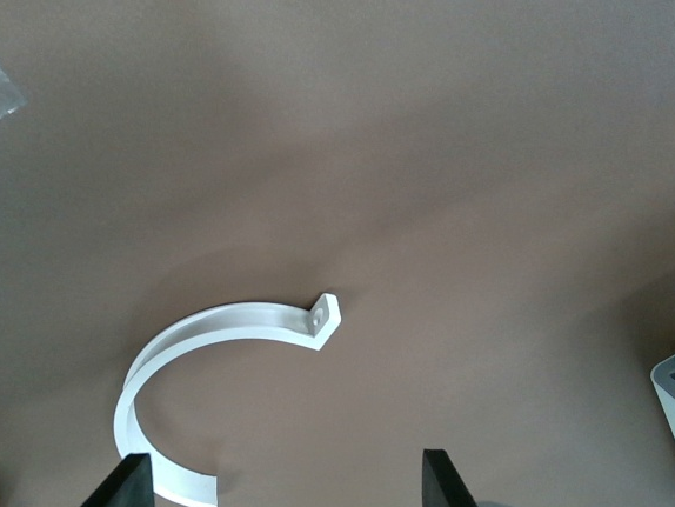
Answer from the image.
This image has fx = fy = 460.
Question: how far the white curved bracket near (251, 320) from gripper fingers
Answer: 4.0 inches

